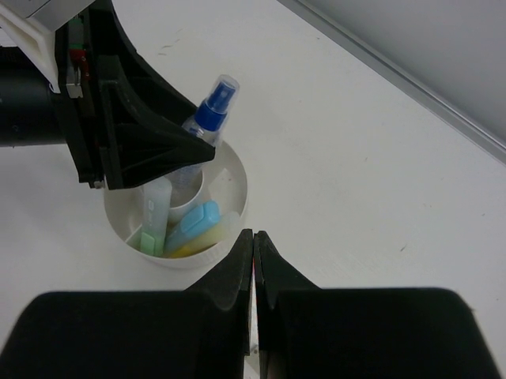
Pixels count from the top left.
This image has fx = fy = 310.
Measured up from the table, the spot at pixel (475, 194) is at 0 mm.
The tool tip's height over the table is 243 mm.
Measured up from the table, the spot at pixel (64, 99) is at 252 mm.
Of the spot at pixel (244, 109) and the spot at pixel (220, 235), the spot at pixel (220, 235) is higher.
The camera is 389 mm above the table.
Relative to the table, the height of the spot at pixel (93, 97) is 240 mm.
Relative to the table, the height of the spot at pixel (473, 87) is 17 mm.
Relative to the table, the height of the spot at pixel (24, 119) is 236 mm.
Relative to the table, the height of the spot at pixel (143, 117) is 226 mm.
